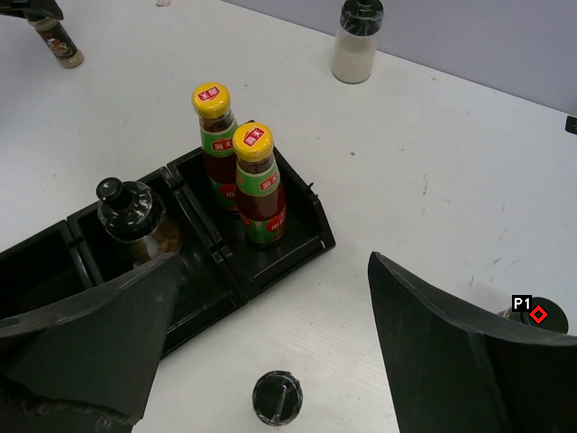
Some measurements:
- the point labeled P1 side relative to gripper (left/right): Right.
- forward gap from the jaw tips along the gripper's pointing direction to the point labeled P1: 5.3 centimetres.
